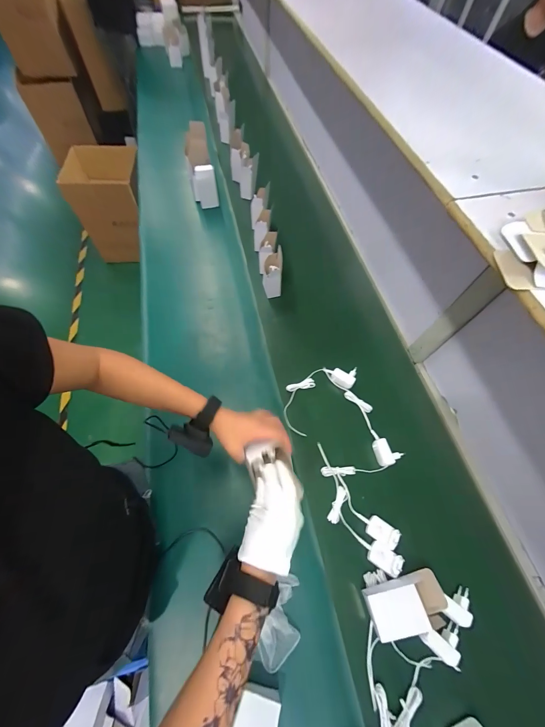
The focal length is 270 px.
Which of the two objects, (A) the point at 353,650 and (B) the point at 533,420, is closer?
(A) the point at 353,650

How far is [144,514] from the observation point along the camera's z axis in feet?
1.622

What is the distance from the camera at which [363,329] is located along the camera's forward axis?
3.482 ft

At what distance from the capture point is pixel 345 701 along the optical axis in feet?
1.518

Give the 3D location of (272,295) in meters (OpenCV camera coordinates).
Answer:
(-0.002, -0.222, 0.870)

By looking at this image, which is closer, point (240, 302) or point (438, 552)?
point (438, 552)

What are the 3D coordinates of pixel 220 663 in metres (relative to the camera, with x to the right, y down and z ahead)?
(-0.053, 0.305, 0.266)

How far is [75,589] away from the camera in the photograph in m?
0.411

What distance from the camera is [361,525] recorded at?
1.861ft

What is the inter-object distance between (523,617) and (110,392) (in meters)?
0.860

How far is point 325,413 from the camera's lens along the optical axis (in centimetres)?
79.7

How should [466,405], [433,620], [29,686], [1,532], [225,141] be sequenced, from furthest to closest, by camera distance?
1. [225,141]
2. [466,405]
3. [433,620]
4. [1,532]
5. [29,686]

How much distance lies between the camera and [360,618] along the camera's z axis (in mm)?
533

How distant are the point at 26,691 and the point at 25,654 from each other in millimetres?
40

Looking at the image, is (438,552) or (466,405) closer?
(438,552)

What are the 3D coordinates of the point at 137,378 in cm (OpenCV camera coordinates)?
(-20.4, 2.2, 40.1)

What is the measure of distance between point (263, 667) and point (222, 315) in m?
0.780

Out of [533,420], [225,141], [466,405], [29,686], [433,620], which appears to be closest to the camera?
[29,686]

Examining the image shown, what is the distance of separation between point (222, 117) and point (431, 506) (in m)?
1.762

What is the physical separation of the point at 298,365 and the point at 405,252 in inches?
56.06

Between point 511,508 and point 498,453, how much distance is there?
0.115m

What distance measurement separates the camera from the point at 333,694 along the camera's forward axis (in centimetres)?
47.4

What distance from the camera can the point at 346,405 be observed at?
2.553 feet
